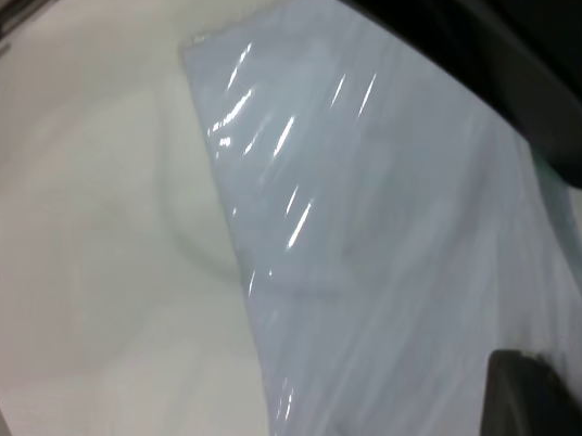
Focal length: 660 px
Operator: What's the camera depth reading for point (140, 190)?
Robot: 365 millimetres
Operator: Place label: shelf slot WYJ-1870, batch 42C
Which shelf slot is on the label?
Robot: WYJ-1870
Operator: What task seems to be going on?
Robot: The gripper seems to be handling a clear plastic bag on a pale surface.
Operator: Say which is more distant from the camera: the bag at (400, 234) or point (41, 109).
Robot: point (41, 109)
Operator: From where this photo was taken, how far away is point (104, 79)?
Robot: 388 millimetres
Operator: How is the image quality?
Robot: Blurry, with bright glare streaks
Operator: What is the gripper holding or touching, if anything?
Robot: Apparently the shiny plastic bag
Operator: Compared with point (226, 93), is point (376, 372) closer to the camera? True or false?
Robot: true
